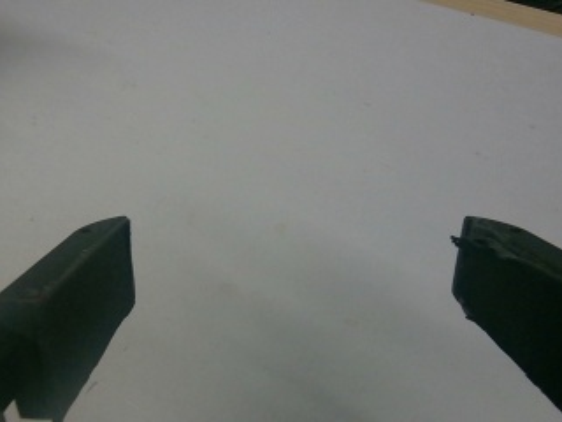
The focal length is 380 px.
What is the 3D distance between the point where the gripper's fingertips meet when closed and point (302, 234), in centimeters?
8.6

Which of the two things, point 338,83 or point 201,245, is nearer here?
point 201,245

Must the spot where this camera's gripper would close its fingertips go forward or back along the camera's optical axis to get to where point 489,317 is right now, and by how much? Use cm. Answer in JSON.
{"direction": "back", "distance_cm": 2.7}

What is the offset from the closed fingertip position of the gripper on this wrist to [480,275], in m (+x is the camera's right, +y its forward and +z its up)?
(0.042, -0.026, -0.006)

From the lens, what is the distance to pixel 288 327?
0.558ft

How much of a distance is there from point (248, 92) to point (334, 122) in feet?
0.207

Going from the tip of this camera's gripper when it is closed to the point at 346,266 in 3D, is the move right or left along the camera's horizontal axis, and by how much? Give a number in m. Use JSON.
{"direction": "right", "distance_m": 0.030}

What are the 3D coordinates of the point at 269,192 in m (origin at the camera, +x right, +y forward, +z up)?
(-0.007, 0.213, 0.010)

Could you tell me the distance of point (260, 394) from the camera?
0.504ft

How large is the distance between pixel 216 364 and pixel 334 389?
0.163ft

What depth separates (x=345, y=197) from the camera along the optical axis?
0.213 m

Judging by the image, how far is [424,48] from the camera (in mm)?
302

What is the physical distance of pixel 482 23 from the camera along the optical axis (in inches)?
12.99

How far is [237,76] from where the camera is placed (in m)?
0.271

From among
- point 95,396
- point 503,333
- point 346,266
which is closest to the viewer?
point 503,333

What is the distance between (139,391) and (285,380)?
2.34 inches

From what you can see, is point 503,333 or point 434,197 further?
point 434,197

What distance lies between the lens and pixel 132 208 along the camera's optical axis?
201mm

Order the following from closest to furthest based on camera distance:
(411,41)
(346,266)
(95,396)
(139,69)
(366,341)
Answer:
(95,396), (366,341), (346,266), (139,69), (411,41)

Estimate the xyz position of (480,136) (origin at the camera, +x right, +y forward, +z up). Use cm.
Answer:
(12.5, 24.7, 4.7)

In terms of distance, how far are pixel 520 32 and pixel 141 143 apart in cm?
31.5

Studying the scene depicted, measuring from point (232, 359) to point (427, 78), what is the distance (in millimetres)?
235

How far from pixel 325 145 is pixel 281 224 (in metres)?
0.064

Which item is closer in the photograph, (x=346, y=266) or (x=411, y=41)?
(x=346, y=266)

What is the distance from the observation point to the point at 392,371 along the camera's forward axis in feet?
0.533

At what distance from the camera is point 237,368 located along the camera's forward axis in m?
0.159

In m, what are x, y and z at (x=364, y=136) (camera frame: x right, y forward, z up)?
(0.052, 0.242, 0.047)
